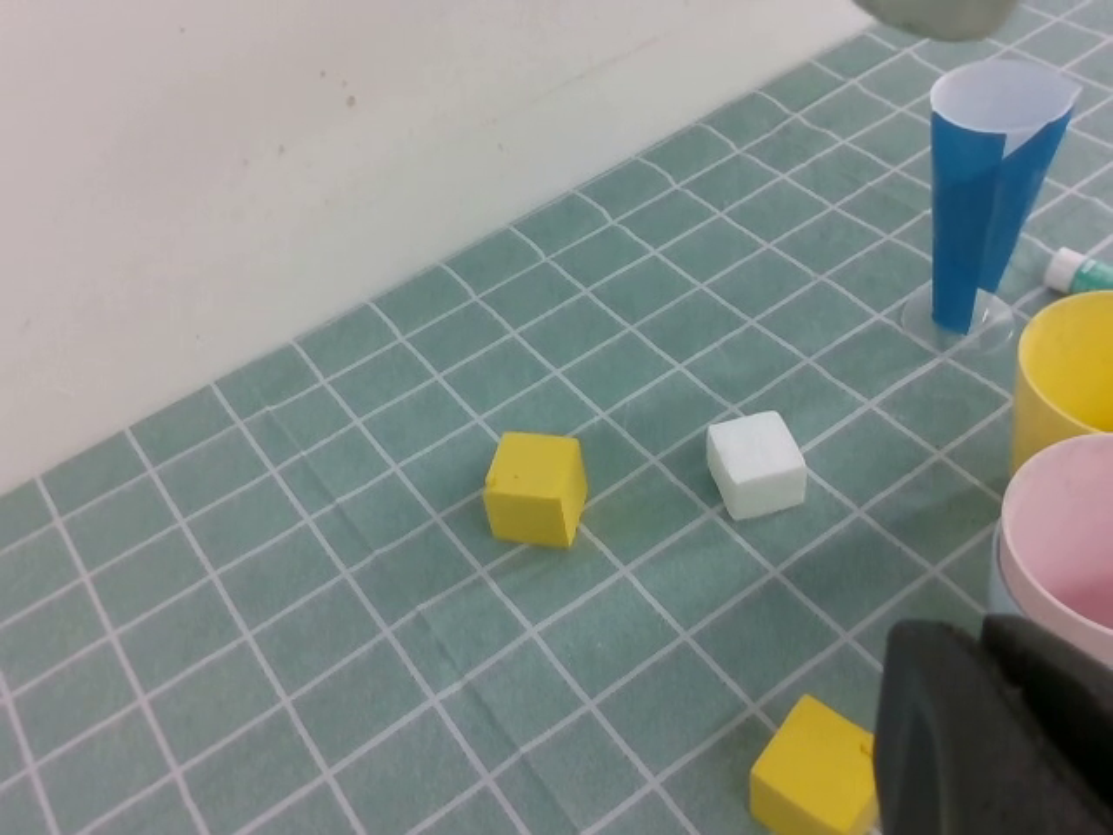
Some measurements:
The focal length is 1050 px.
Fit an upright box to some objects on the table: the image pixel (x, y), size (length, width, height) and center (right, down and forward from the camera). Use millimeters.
- white cube: [757, 465]; [37, 34, 32]; [87, 25, 469] mm
- yellow cube: [536, 486]; [38, 37, 37]; [-7, 36, 474] mm

